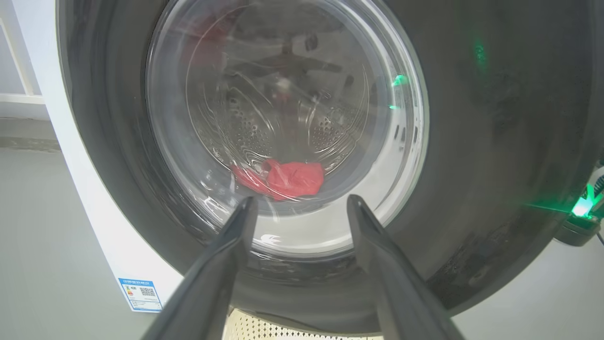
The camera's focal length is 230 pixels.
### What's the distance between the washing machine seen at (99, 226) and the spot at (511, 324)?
1002 mm

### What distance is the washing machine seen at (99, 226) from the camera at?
383 mm

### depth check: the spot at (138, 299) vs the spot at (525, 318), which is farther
the spot at (525, 318)

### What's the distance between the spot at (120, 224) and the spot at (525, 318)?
1030 mm

